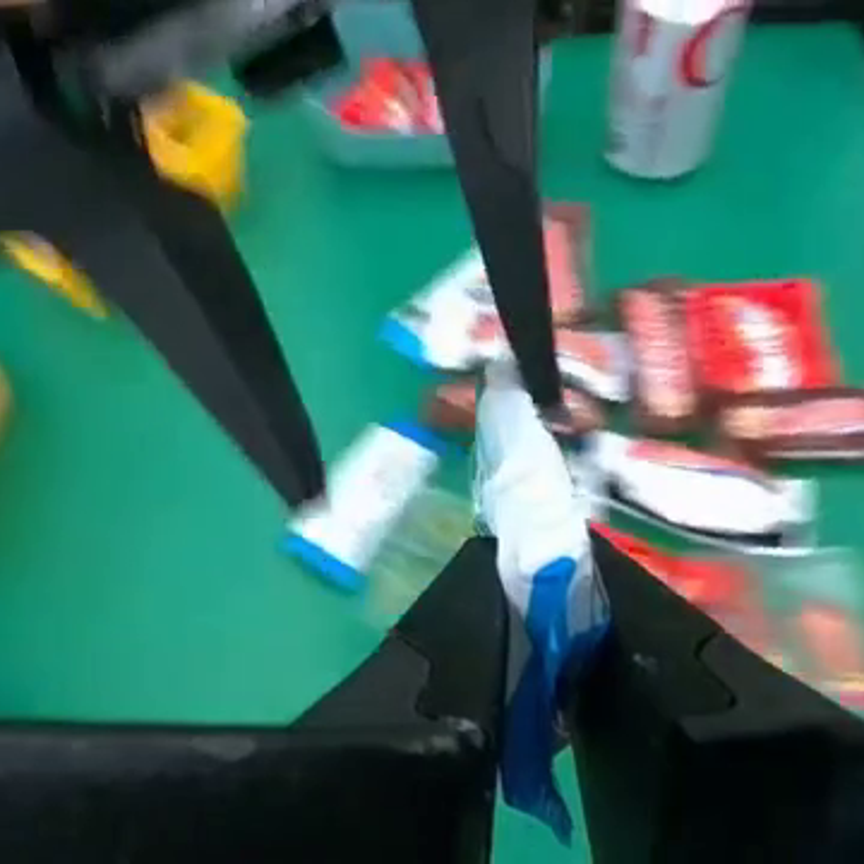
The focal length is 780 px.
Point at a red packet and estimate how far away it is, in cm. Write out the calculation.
Position in the image: (762, 349)
Edges: (691, 341), (827, 331)
Size in the image = √((827 − 691)² + (341 − 331)²) = 136 px
Actual size ≈ 7.1 cm
Depth = focal length × actual size / size in the image = 780 × 7.1 / 136 = 40.7 cm
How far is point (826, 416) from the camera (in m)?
0.370
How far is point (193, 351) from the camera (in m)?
0.131
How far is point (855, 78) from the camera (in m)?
0.520
